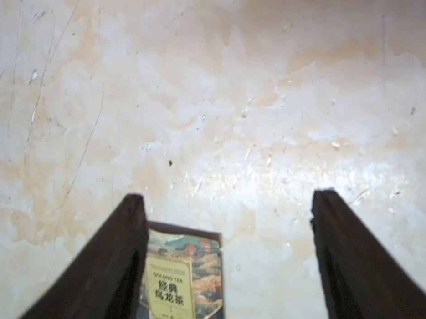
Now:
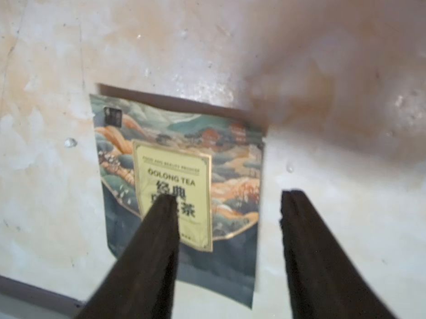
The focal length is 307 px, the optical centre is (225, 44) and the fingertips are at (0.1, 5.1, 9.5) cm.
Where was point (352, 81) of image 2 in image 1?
[264, 214]
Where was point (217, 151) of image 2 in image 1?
[194, 258]
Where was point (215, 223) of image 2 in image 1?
[197, 309]
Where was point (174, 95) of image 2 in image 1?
[168, 222]
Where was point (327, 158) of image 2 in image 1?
[257, 261]
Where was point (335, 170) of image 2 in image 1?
[263, 269]
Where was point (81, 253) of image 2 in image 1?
out of view
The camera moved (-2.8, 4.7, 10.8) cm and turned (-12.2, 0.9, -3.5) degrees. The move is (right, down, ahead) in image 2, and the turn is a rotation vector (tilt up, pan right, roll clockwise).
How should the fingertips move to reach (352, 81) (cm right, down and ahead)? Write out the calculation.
Match in image 1: (264, 214)
Lens distortion: small
Without the rotation = (264, 214) rotated by (12.2, -0.9, 3.5) degrees = (248, 138)
Parallax in x = 248 − 352 = -104 px
Pixels from centre = 248 − 225 = 23 px
Depth = (focal length × move right − pixels from centre × move ahead) ÷ parallax = (307 × (-2.8) − 23 × 10.8) ÷ (-104) = (-859.6 − 248.4) ÷ (-104) = -1108 ÷ (-104) = 10.7 cm
Right of the camera = (x − centre x) × depth ÷ focal length = (352 − 225) × 10.7 ÷ 307 = 4.4 cm
Down from the camera = (y − centre y) × depth ÷ focal length = (81 − 44) × 10.7 ÷ 307 = 1.3 cm
Offset = (right, down, depth) − fingertips = (4.4, 1.3, 10.7) − (0.1, 5.1, 9.5) = (4.3, -3.8, 1.2) cm
Between the fingers? no
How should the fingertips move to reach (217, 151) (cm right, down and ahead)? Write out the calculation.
Match in image 1: (194, 258)
Lens distortion: small
Without the rotation = (194, 258) rotated by (12.2, -0.9, 3.5) degrees = (183, 171)
Parallax in x = 183 − 217 = -34 px
Pixels from centre = 183 − 225 = -42 px
Depth = (focal length × move right − pixels from centre × move ahead) ÷ parallax = (307 × (-2.8) − (-42) × 10.8) ÷ (-34) = (-859.6 − (-453.6)) ÷ (-34) = -406 ÷ (-34) = 11.9 cm
Right of the camera ≈ -0.3 cm
Down from the camera ≈ 3.9 cm
Offset = (right, down, depth) − fingertips = (-0.3, 3.9, 11.9) − (0.1, 5.1, 9.5) = (-0.4, -1.2, 2.4) cm
Between the fingers? no
